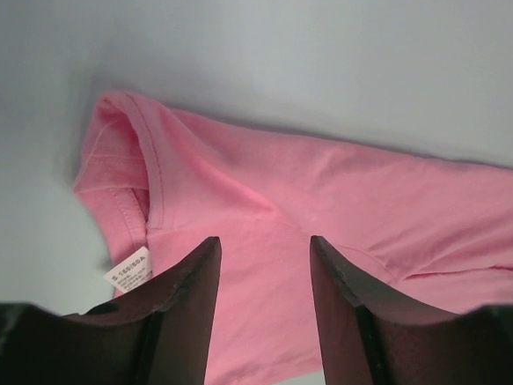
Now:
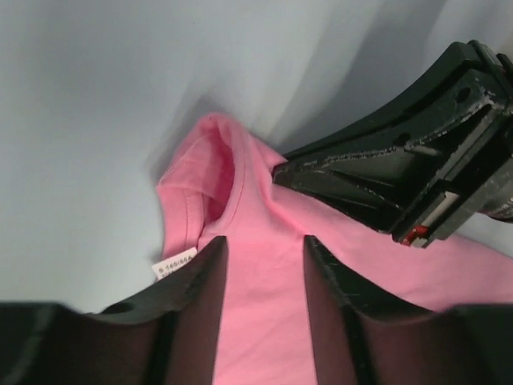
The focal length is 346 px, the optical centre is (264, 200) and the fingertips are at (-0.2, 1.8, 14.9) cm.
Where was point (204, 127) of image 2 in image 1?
[104, 113]
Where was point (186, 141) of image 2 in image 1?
[89, 134]
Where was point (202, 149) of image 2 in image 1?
[111, 140]
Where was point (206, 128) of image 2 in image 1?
[107, 113]
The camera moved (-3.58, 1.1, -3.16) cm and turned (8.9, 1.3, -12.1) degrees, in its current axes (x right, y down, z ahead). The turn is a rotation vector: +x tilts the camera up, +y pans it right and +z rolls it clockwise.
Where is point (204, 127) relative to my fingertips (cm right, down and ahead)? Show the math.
In image 1: (104, 113)
Lens distortion: small
Without the rotation = (104, 113) rotated by (-8.9, -1.3, 12.1) degrees = (116, 136)
Disparity in x = 116 - 204 = -88 px
Pixels from centre = 116 - 264 = -148 px
Depth = (focal length * move right - pixels from centre * move ahead) / disparity = (346 * (-3.58) - (-148) * (-3.16)) / (-88) = (-1238.68 - 467.68) / (-88) = -1706.36 / (-88) = 19.4 cm
Right of the camera = (x - centre x) * depth / focal length = (204 - 264) * 19.4 / 346 = -3.4 cm
Down from the camera = (y - centre y) * depth / focal length = (127 - 200) * 19.4 / 346 = -4.1 cm
From the fingertips = (right, down, depth) - fingertips = (-3.4, -4.1, 19.4) - (-0.2, 1.8, 14.9) = (-3.2, -5.9, 4.5) cm
Between the fingers? no
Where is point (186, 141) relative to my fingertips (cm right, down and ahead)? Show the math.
In image 1: (89, 134)
Lens distortion: small
Without the rotation = (89, 134) rotated by (-8.9, -1.3, 12.1) degrees = (96, 152)
Disparity in x = 96 - 186 = -90 px
Pixels from centre = 96 - 264 = -168 px
Depth = (focal length * move right - pixels from centre * move ahead) / disparity = (346 * (-3.58) - (-168) * (-3.16)) / (-90) = (-1238.68 - 530.88) / (-90) = -1769.56 / (-90) = 19.7 cm
Right of the camera = (x - centre x) * depth / focal length = (186 - 264) * 19.7 / 346 = -4.4 cm
Down from the camera = (y - centre y) * depth / focal length = (141 - 200) * 19.7 / 346 = -3.4 cm
From the fingertips = (right, down, depth) - fingertips = (-4.4, -3.4, 19.7) - (-0.2, 1.8, 14.9) = (-4.2, -5.2, 4.8) cm
Between the fingers? no
